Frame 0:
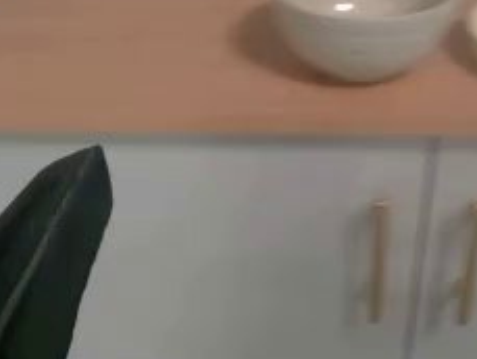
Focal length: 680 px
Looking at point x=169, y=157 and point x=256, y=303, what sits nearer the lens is point x=169, y=157.
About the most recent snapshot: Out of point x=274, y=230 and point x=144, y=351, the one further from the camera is point x=144, y=351.
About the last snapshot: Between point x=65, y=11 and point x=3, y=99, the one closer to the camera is point x=3, y=99.
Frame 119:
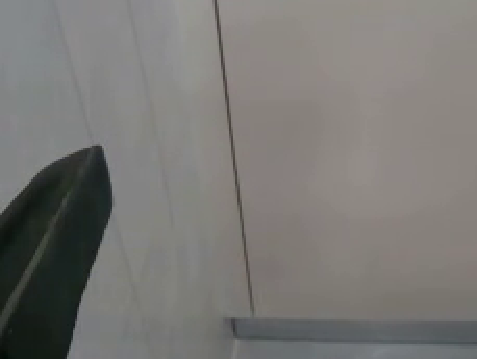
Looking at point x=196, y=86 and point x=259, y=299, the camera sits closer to point x=196, y=86.
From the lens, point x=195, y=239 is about 60.7 centimeters away.
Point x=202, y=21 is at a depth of 53.0 centimeters.
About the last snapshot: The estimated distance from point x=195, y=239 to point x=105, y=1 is 28.6 centimeters.
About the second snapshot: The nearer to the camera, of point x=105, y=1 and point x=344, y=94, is point x=105, y=1.
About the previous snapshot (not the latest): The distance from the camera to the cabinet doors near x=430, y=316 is 60.4 centimeters.
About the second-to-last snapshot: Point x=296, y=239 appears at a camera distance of 54.5 centimeters.
